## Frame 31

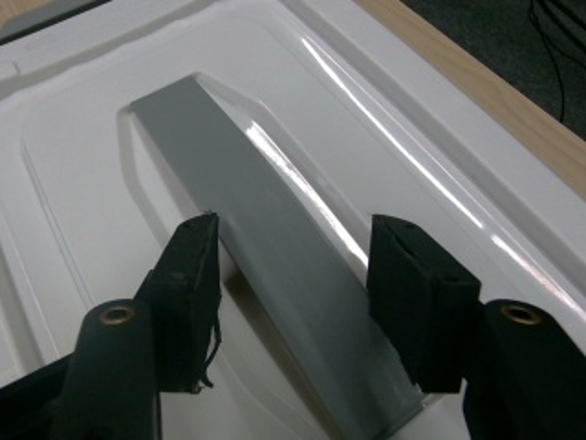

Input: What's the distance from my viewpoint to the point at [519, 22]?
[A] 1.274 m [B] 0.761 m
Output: A
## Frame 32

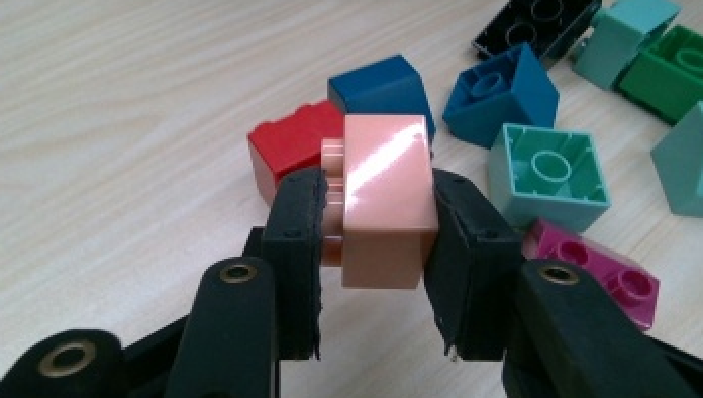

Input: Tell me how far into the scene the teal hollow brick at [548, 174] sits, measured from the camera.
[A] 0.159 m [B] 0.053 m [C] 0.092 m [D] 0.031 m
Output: A
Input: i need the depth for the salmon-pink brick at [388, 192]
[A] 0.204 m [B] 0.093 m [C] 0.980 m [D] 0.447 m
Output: B
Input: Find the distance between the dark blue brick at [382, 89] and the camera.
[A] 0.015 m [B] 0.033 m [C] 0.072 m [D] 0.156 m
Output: D
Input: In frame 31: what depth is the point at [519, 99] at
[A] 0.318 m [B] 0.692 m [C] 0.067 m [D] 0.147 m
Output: A
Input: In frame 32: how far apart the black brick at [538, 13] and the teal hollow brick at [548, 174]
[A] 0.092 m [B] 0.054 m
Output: A
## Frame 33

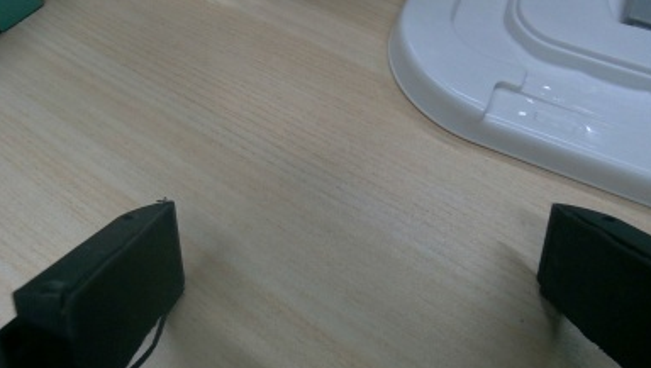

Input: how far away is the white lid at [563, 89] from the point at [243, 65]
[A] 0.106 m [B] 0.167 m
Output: A
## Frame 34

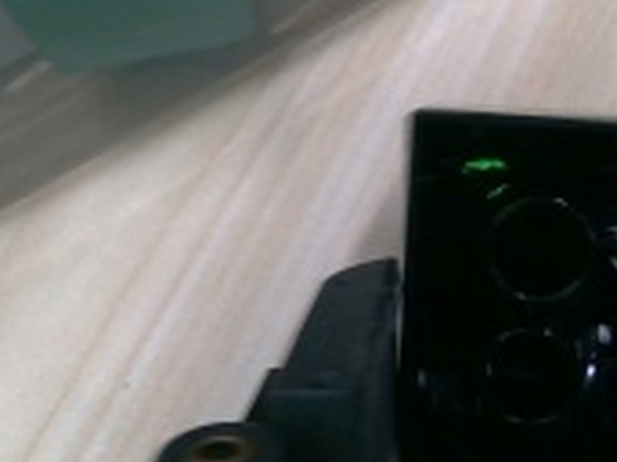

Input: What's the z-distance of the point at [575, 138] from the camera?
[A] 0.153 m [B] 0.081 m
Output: B
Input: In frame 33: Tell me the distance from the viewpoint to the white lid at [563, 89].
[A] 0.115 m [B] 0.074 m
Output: A
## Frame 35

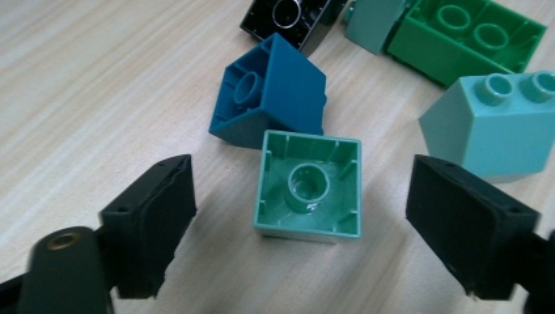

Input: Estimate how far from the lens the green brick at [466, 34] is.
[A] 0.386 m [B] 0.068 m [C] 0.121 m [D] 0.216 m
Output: C
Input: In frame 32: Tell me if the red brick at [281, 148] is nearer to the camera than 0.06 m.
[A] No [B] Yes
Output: A
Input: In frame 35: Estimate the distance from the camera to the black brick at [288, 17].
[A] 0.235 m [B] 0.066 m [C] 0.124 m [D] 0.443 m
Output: C
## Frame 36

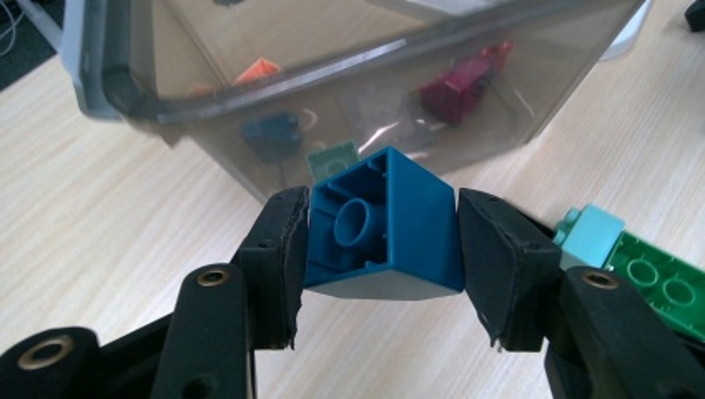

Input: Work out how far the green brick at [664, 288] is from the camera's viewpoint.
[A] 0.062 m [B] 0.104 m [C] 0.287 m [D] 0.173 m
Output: D
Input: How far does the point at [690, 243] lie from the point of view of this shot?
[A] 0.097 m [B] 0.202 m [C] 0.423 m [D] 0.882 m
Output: B
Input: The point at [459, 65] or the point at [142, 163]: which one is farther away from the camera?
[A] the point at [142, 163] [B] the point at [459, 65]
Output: A
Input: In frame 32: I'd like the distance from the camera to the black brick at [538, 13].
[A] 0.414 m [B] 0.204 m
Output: B
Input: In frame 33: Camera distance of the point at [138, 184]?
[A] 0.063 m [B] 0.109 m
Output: B
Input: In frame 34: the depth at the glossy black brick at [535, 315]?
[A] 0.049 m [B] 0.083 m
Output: B
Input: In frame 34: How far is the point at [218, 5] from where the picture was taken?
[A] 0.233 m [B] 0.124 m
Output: B
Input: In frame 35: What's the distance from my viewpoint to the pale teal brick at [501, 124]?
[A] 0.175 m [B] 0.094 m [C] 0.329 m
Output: B
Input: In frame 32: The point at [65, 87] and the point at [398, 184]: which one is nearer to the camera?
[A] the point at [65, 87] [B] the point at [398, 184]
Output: B
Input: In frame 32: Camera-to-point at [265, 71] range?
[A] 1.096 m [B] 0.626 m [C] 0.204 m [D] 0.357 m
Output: C
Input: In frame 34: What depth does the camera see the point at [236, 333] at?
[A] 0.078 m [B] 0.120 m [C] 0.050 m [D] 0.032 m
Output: B
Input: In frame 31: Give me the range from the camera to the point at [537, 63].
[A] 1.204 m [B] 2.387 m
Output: A
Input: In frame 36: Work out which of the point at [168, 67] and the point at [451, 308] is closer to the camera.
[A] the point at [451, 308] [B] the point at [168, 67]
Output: B
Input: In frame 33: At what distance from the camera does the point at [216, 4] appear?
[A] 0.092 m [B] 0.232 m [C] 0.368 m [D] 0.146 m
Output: D
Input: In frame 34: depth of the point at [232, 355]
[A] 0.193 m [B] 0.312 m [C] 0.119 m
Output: C
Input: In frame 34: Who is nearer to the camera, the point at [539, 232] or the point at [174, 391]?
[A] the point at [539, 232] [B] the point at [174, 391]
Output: A
